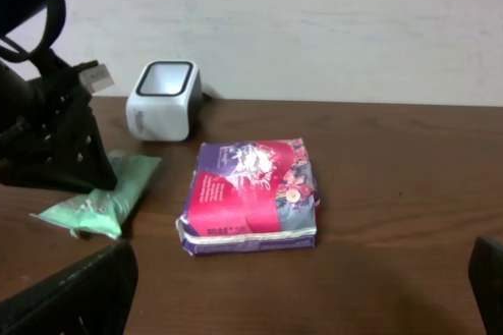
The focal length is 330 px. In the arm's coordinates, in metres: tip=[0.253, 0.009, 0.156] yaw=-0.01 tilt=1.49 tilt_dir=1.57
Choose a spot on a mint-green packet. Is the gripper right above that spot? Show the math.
Mint-green packet: pixel (94, 213)
Spot straight below the gripper: below the picture
Offset right in the picture ≈ -0.196 m
Offset up in the picture ≈ 0.172 m
Picture right, in the arm's axes = (cos(yaw), sin(yaw)) = (cos(-0.01), sin(-0.01)) = (1.000, -0.010)
Picture up, in the arm's axes = (-sin(yaw), cos(yaw)) = (0.010, 1.000)
Move = offset right × picture right + offset up × picture up = -0.196 × (1.000, -0.010) + 0.172 × (0.010, 1.000) = (-0.194, 0.174) m
Target = tip + move = (0.253, 0.009) + (-0.194, 0.174) = (0.059, 0.183) m
Distance to move = √((-0.194)² + 0.174²) = 0.261 m
Lined up (within 0.02 m)? 0.261 ≥ 0.02, so no
